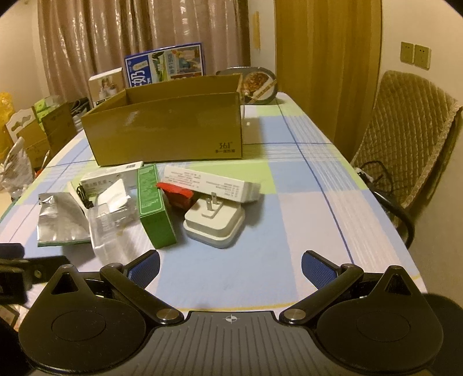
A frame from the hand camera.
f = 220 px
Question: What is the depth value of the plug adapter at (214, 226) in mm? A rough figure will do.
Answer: 235 mm

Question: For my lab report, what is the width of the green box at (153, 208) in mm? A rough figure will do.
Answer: 30 mm

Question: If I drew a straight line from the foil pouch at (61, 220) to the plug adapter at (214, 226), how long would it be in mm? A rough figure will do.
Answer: 207 mm

